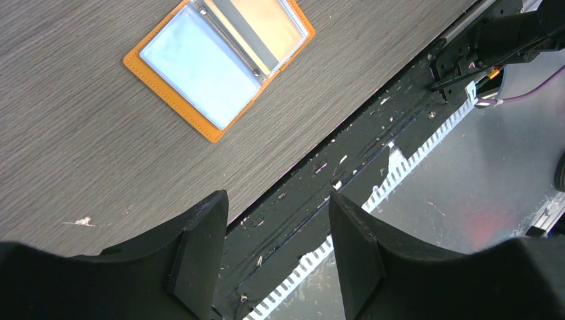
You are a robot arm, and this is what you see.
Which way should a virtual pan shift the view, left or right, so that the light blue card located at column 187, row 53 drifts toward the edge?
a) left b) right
b) right
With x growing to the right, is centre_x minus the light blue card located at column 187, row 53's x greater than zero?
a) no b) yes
b) yes
